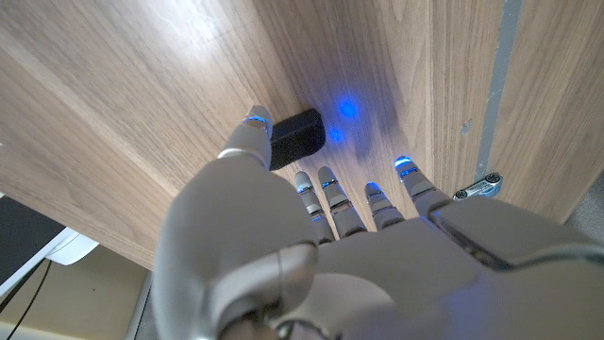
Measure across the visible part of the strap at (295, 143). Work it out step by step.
Physical size ≈ 3.6 cm
Endpoints: (285, 119), (302, 158)
Apparent size = √((302 − 285)² + (158 − 119)²) = 43 px
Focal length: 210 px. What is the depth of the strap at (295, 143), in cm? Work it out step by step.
Depth = focal length × physical size / apparent size = 210 × 3.6 / 43 = 17.6 cm
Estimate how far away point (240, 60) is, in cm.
16.3
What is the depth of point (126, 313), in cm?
98.0
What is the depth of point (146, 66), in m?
0.152
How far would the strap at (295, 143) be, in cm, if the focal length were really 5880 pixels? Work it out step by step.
Depth = focal length × physical size / apparent size = 5880 × 3.6 / 43 = 492.3 cm
